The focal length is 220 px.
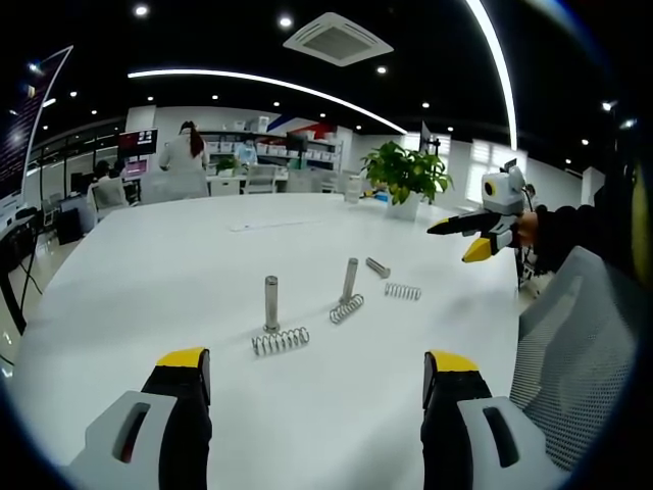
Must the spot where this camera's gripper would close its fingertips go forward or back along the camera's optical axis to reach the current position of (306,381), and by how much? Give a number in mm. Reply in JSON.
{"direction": "forward", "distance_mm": 36}

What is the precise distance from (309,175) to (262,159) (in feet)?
8.367

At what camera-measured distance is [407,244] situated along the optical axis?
530mm

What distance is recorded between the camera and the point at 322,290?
0.285 m

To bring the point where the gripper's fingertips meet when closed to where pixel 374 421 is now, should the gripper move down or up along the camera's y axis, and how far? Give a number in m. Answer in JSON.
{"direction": "down", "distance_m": 0.062}

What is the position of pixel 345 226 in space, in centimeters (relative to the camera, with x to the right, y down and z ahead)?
(7.0, -8.4, 63.2)

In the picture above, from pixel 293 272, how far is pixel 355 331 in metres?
0.145

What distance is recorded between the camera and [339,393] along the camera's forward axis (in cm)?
14.2

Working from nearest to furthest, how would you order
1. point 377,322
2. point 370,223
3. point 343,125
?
point 377,322, point 370,223, point 343,125

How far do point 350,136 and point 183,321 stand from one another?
7.637 m

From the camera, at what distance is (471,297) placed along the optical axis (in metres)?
0.296

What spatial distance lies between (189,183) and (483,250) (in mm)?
1366

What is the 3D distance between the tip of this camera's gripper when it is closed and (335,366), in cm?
6.6

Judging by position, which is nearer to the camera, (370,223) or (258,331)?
(258,331)

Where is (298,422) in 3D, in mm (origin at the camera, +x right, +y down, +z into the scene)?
(-16, 115, 115)

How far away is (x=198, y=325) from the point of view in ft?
0.618

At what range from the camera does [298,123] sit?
18.836 feet

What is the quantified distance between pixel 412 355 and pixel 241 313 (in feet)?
0.604

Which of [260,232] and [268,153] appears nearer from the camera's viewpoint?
[260,232]

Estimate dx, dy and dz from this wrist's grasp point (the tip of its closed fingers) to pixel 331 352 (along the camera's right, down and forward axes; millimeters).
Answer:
(5, 31, 69)

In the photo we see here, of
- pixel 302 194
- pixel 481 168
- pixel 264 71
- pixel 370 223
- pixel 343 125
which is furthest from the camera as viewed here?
pixel 343 125

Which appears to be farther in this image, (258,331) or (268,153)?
(268,153)

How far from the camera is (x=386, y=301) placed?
27.4cm

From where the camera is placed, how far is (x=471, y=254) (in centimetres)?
22.0

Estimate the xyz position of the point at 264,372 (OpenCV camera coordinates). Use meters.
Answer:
(-0.046, 0.096, 0.154)

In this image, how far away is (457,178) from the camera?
15.102ft

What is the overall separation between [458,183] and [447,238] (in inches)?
210.65
